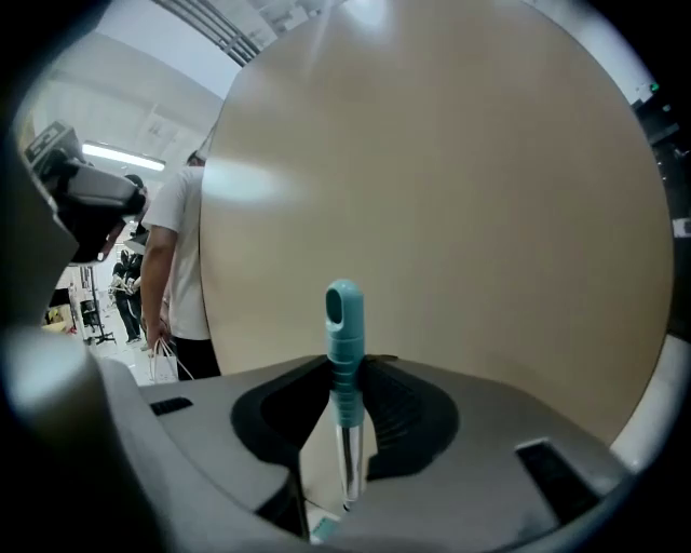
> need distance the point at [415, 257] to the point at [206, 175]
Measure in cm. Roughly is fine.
About 49 cm, straight-line.
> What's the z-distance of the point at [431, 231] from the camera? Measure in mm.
That's 127 mm.
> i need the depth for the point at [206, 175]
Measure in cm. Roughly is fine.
Depth: 29 cm.
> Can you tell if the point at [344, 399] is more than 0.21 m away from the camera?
No
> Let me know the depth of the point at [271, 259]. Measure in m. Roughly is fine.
Roughly 0.21 m from the viewpoint.
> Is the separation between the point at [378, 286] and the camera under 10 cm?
No
